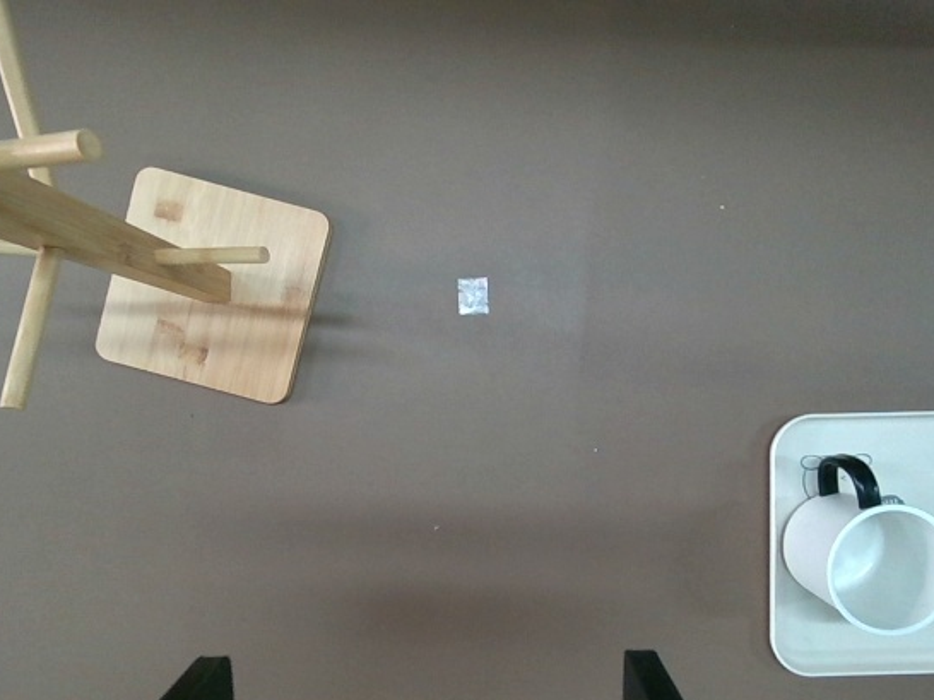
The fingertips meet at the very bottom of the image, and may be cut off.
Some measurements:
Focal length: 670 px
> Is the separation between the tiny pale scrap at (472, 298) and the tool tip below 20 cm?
No
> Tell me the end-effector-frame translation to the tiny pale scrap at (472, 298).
0.9 cm right / 12.6 cm up / 39.1 cm forward
